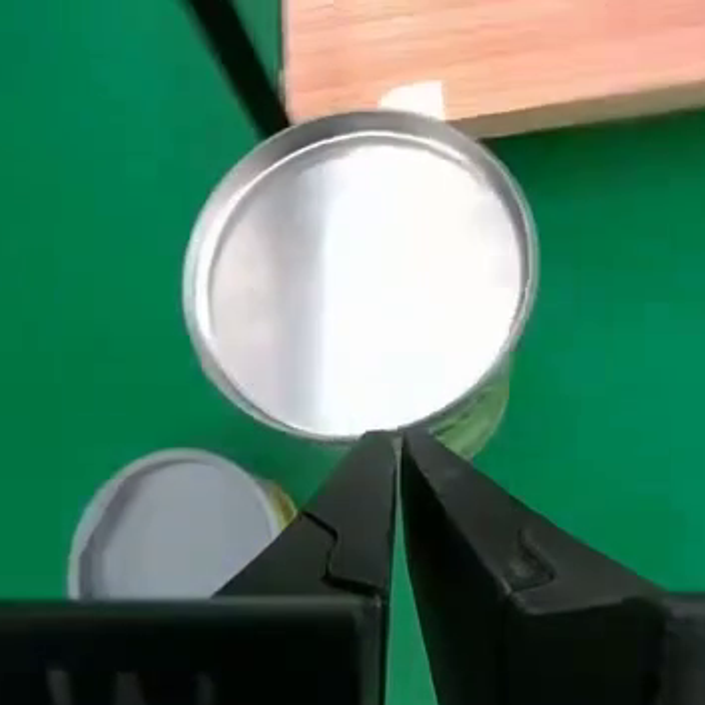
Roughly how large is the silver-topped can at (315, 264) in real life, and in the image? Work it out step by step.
Actual span ≈ 7.0 cm
Edges: (192, 234), (526, 317)
Span in the image = √((526 - 192)² + (317 - 234)²) = 344 px
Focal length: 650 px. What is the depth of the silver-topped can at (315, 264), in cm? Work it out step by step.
Depth = focal length × actual span / span in the image = 650 × 7.0 / 344 = 13.2 cm
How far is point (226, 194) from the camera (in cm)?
13.7
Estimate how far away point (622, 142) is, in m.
0.223
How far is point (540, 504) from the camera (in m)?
0.200
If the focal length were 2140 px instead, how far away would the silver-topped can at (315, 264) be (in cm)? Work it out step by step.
Depth = focal length × actual span / span in the image = 2140 × 7.0 / 344 = 43.5 cm
